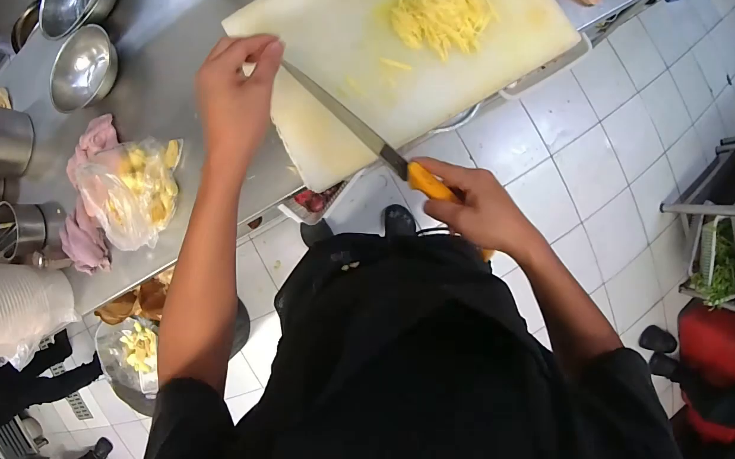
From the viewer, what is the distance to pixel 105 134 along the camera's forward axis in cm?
48.7

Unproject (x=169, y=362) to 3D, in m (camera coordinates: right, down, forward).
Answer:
(-0.184, 0.135, 0.298)

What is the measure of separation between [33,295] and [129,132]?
35.6cm

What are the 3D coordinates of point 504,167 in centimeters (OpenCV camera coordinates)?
(53.2, -22.5, 132.0)

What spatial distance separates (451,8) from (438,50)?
6.2cm

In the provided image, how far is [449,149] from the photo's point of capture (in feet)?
4.341

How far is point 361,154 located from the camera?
45.5cm

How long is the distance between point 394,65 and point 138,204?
1.325 ft

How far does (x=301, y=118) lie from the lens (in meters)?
0.461

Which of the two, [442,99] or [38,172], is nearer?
[442,99]

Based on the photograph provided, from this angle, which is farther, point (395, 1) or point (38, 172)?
point (38, 172)

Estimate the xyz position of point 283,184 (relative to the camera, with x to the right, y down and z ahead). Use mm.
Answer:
(-121, -64, 510)

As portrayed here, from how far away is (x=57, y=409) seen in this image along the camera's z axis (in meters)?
1.532

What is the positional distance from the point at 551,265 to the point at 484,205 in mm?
99

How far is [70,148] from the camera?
1.786ft

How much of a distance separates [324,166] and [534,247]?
0.895 ft

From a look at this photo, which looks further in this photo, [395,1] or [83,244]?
[83,244]

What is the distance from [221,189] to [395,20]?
33.7 cm

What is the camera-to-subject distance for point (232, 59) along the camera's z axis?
281 millimetres

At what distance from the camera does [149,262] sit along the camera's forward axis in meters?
0.525

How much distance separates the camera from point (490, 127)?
4.195 feet
